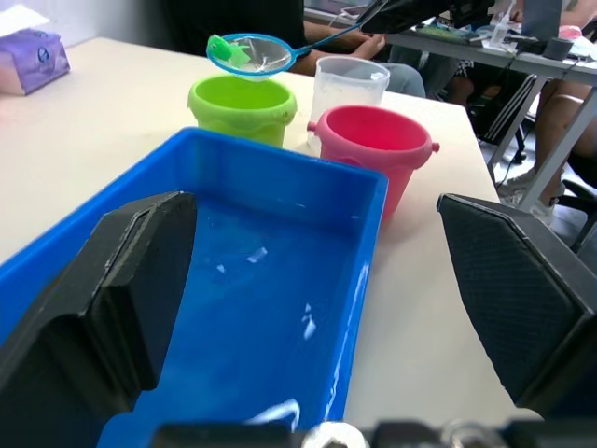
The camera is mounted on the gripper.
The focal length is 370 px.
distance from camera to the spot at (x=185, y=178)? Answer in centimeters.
33.7 cm.
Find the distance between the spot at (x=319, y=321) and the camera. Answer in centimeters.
25.3 cm.
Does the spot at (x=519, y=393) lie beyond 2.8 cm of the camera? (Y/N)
Y.
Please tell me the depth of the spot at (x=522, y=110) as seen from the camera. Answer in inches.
67.7 in.
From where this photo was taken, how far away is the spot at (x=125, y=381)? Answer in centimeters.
6.4 cm.
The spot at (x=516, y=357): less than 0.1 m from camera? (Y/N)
Y.
